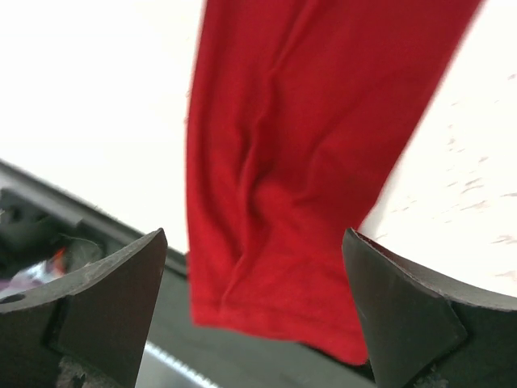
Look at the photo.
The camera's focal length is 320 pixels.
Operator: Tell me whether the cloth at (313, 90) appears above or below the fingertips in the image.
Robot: Above.
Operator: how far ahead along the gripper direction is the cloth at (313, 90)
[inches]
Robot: 5.8 inches.
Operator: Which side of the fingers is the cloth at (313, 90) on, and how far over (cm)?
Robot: 4.8 centimetres to the right.
